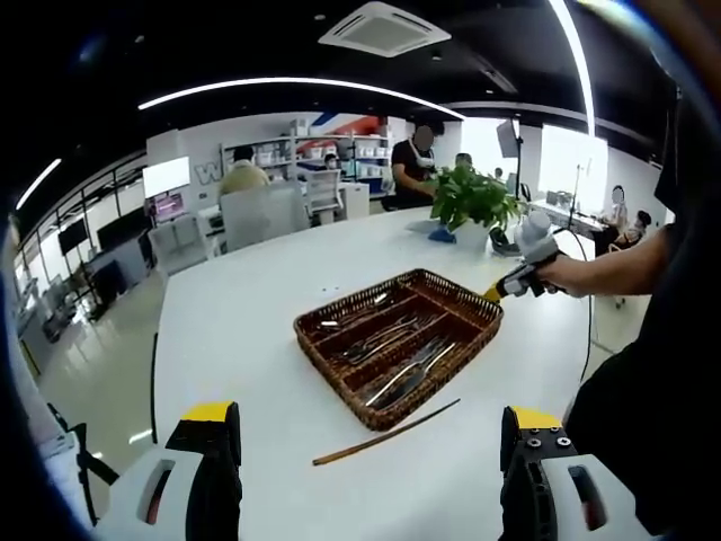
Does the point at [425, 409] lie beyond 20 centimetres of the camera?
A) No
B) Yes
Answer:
B)
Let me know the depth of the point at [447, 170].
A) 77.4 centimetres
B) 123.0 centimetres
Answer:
A)
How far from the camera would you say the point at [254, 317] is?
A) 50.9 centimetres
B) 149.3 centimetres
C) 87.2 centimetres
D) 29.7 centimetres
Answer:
A)
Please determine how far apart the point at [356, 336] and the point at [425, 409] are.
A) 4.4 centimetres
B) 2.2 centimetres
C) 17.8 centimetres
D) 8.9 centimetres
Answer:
C)
